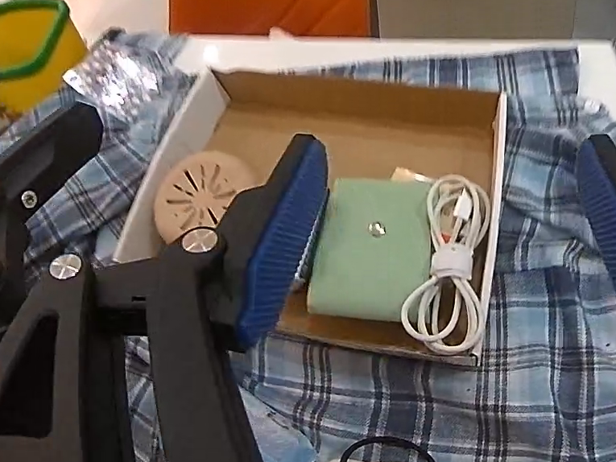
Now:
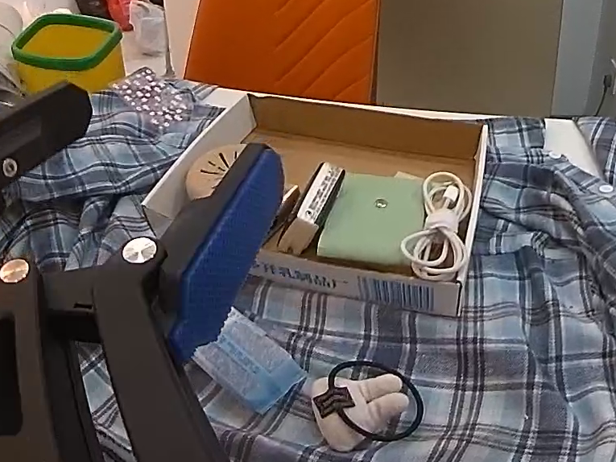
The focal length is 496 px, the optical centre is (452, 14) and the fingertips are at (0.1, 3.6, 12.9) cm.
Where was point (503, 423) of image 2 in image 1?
out of view
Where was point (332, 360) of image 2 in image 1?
[342, 434]
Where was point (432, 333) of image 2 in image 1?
[448, 394]
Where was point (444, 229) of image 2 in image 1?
[454, 278]
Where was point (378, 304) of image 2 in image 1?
[386, 357]
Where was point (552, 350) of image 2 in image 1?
[583, 406]
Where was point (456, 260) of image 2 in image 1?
[469, 329]
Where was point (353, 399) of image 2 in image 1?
out of view
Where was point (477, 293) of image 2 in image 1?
[500, 329]
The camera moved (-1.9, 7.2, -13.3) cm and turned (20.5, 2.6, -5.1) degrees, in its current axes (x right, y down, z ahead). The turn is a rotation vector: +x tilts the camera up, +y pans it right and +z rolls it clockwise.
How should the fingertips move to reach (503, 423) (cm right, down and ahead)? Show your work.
In image 1: out of view, so can't triangulate
Estimated depth: about 20.0 cm
Right of the camera: about 2.8 cm
Down from the camera: about 22.3 cm
From the fingertips = (right, down, depth) - fingertips = (2.8, 22.3, 20.0) - (0.1, 3.6, 12.9) = (2.7, 18.7, 7.1) cm
Between the fingers? no
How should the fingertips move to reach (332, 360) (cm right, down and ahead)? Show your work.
In image 1: (342, 434)
Lens distortion: too large to triangulate
Estimated depth: about 23.1 cm
Right of the camera: about -7.0 cm
Down from the camera: about 20.2 cm
From the fingertips = (right, down, depth) - fingertips = (-7.0, 20.2, 23.1) - (0.1, 3.6, 12.9) = (-7.1, 16.6, 10.2) cm
Between the fingers? no
